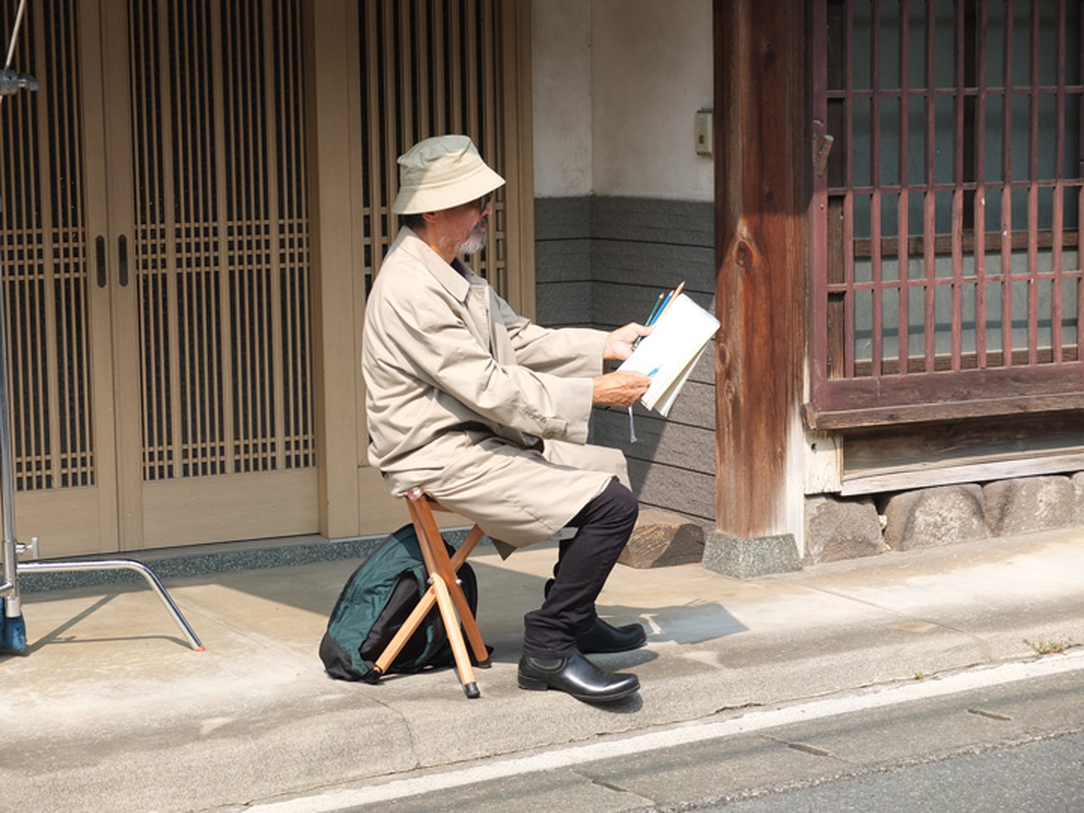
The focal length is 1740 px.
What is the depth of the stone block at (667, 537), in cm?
729.3
